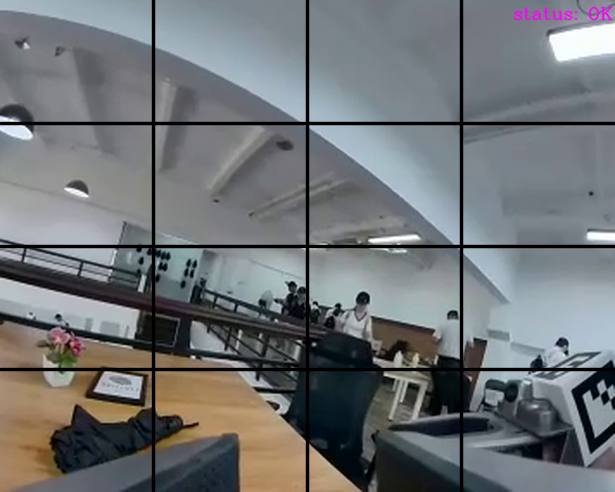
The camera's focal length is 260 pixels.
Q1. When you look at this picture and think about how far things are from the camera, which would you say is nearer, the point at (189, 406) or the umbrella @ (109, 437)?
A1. umbrella @ (109, 437)

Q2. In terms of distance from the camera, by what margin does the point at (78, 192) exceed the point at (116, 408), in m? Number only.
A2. 3.91

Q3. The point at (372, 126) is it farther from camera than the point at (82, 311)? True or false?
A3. false

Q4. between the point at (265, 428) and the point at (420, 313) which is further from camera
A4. point at (420, 313)

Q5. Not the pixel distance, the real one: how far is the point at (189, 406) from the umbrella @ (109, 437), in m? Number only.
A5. 0.34

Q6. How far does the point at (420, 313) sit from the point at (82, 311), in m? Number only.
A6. 6.70

